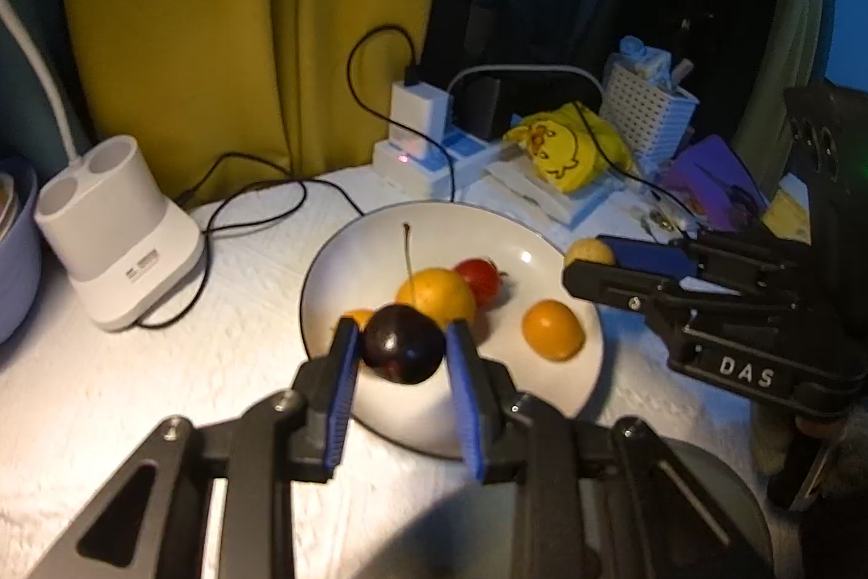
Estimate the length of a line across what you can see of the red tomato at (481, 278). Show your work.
True size ≈ 2.9 cm
Opposite edges: (469, 259), (495, 298)
Apparent size = sqrt((495 - 469)^2 + (298 - 259)^2) = 47 px
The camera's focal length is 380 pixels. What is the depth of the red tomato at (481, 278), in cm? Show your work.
Depth = focal length * true size / apparent size = 380 * 2.9 / 47 = 23.4 cm
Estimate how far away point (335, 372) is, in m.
0.090
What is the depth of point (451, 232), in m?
0.265
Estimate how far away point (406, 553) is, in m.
0.126
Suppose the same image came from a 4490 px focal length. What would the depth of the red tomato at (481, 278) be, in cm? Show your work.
Depth = focal length * true size / apparent size = 4490 * 2.9 / 47 = 277.0 cm
